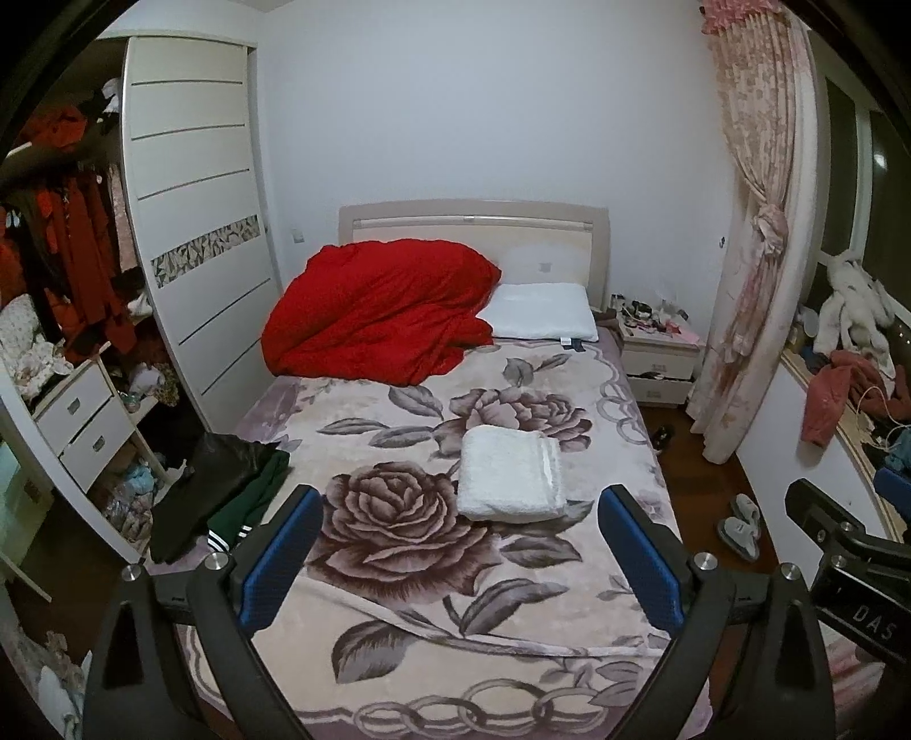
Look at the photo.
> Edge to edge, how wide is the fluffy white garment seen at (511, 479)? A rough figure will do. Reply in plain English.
About 0.29 metres across.
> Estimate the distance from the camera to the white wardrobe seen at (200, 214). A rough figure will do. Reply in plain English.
1.44 metres, roughly.
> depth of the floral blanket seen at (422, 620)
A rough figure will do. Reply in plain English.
The depth is 0.65 metres.
